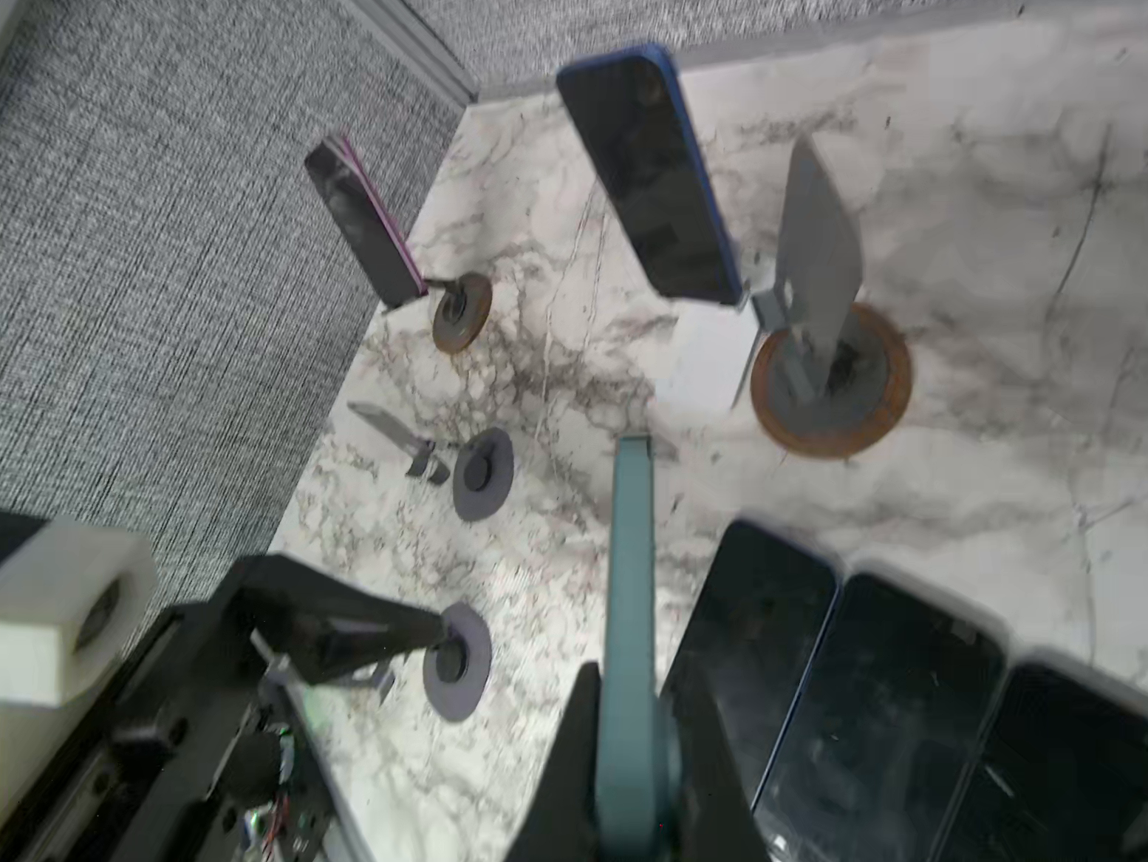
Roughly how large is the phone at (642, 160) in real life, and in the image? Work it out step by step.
Real size ~ 14.0 cm
Edge pixels: (609, 54), (685, 298)
Size in pixels = sqrt((685 - 609)**2 + (298 - 54)**2) = 256 px
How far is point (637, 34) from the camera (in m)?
0.521
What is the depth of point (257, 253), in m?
0.647
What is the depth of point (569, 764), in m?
0.068
